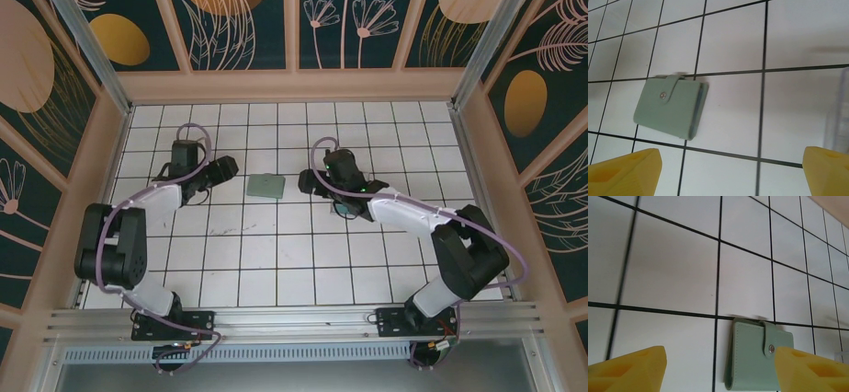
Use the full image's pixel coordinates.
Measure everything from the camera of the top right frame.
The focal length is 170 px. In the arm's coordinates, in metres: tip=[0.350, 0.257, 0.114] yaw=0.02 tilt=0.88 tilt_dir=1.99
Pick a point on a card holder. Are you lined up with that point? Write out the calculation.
Card holder: pixel (671, 107)
Where the gripper would land, going straight down: (772, 153)
Gap right in the picture ~ -0.126 m
Gap up in the picture ~ 0.060 m
Picture right, in the arm's axes = (cos(yaw), sin(yaw)) = (cos(0.02), sin(0.02)) = (1.000, 0.020)
Picture up, in the arm's axes = (-sin(yaw), cos(yaw)) = (-0.020, 1.000)
Move = gap right * picture right + gap up * picture up = -0.126 * (1.000, 0.020) + 0.060 * (-0.020, 1.000) = (-0.127, 0.057) m
Target = tip + move = (0.350, 0.257) + (-0.127, 0.057) = (0.223, 0.314) m
Distance to move = sqrt((-0.127)**2 + 0.057**2) = 0.139 m
Lined up (within 0.02 m)? 0.139 >= 0.02, so no
